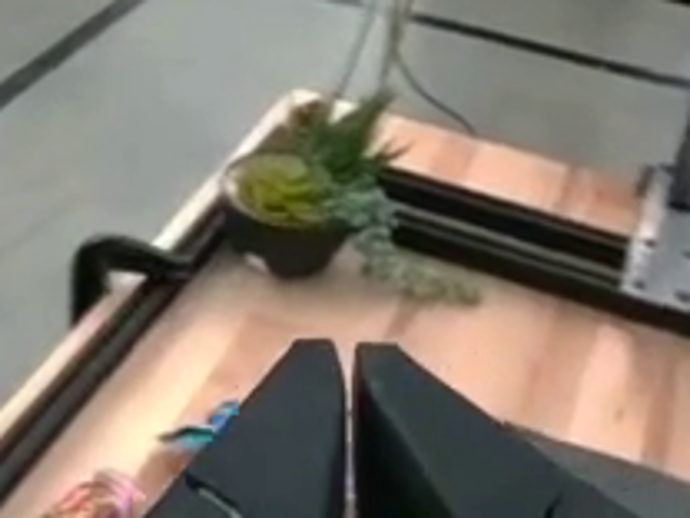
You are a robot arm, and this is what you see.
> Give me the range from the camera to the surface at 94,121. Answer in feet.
8.1 ft
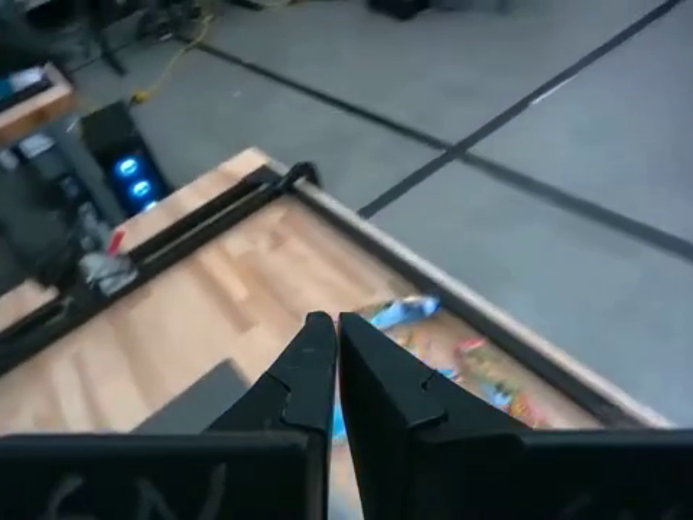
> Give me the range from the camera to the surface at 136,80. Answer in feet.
12.0 ft
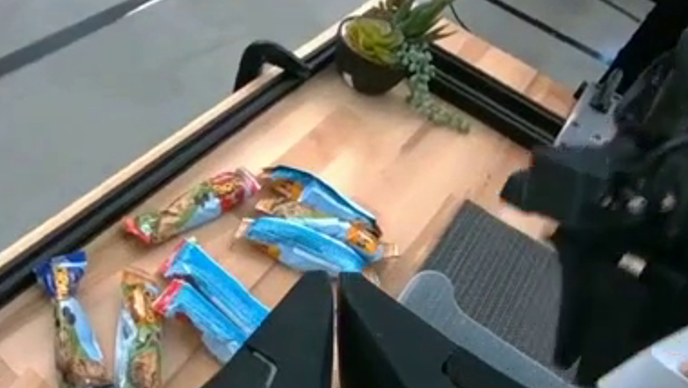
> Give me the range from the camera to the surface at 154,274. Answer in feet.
1.6 ft
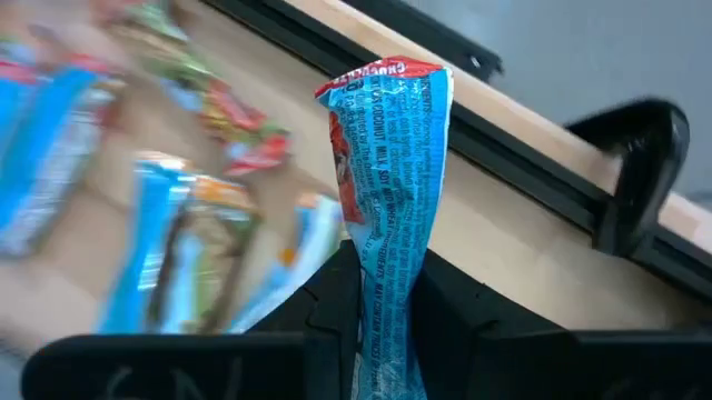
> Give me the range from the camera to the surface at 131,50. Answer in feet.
0.7 ft
